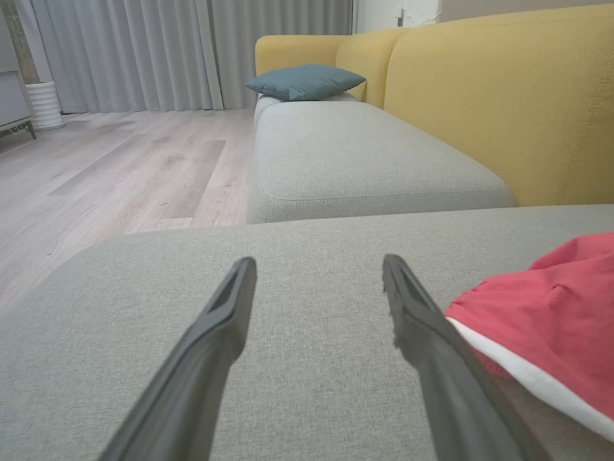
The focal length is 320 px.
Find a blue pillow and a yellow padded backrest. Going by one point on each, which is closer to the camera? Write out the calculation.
Blue pillow: pixel (309, 81), depth ≈ 159.2 cm
Yellow padded backrest: pixel (567, 93), depth ≈ 58.3 cm
Comparison: 58.3 < 159.2
Closer to the camera: yellow padded backrest
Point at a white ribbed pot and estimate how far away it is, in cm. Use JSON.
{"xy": [46, 120], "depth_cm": 259.5}
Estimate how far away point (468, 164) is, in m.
0.742
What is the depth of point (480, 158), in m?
0.831
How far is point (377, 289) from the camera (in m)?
0.305
